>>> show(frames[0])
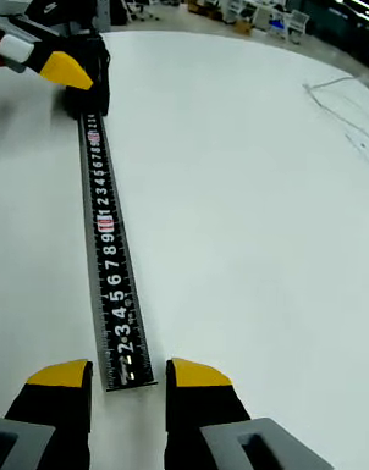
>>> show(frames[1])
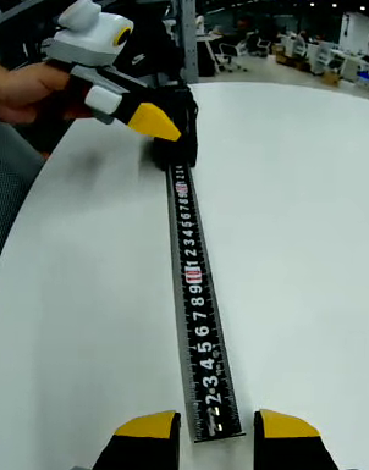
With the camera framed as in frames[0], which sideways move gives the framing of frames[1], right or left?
left
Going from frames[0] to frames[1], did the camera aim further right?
no
